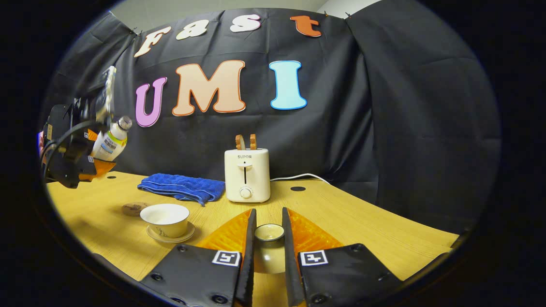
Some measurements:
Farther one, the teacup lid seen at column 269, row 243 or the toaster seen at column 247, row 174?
The toaster
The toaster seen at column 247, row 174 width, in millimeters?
128 millimeters
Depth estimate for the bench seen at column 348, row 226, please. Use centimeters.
24.2 centimeters
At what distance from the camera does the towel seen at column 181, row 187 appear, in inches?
17.2 inches
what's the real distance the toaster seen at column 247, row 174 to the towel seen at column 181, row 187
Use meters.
0.243 meters
